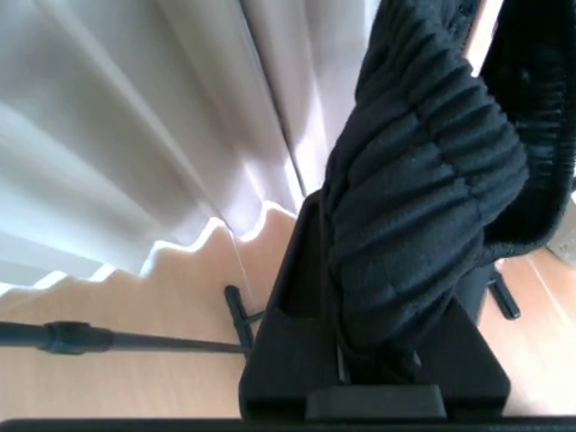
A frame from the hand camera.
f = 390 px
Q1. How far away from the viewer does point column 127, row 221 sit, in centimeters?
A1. That's 110.5 centimeters.

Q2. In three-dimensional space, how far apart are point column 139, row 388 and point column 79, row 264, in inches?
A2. approx 16.3 inches

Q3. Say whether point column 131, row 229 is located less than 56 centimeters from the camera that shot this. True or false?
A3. false

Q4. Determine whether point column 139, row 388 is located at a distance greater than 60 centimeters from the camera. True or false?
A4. true

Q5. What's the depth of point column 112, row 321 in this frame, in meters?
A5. It's 1.306 meters away.

